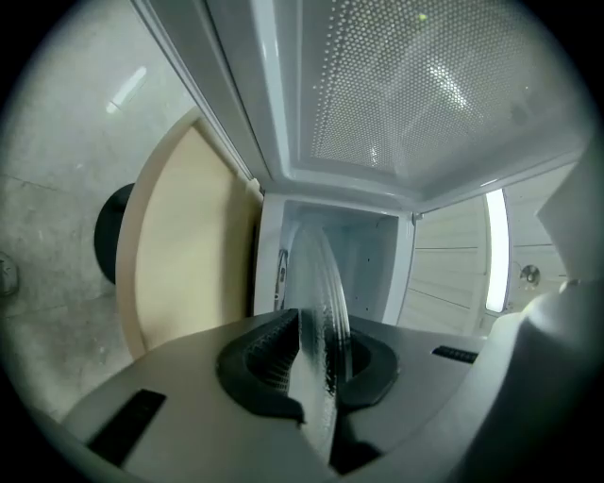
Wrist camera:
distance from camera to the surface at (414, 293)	200 cm
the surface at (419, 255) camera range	204 cm
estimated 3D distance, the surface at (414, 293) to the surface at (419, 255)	67 cm
